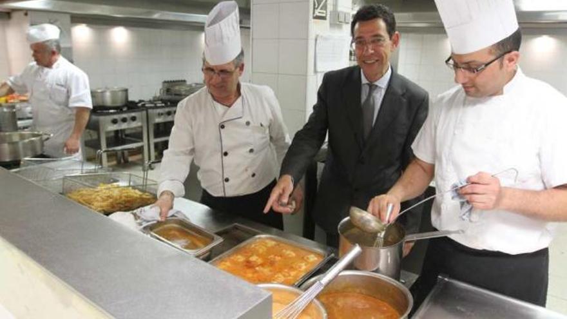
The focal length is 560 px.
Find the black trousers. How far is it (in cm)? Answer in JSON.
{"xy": [484, 270], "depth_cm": 161.7}
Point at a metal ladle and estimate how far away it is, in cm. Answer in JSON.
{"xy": [381, 227], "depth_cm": 158.7}
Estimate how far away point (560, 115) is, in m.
1.494
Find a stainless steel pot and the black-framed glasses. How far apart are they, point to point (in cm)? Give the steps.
Stainless steel pot: pixel (383, 253), depth ≈ 146.8 cm
Black-framed glasses: pixel (470, 69), depth ≈ 151.8 cm
Gap across the image ≈ 54.8 cm
Depth gap = 151.8 − 146.8 = 5.0 cm
Distance = √(gap across the image² + depth gap²) = √(54.8² + 5.0²) = 55.0 cm
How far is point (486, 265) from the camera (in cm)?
161.2
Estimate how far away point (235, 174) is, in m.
2.224
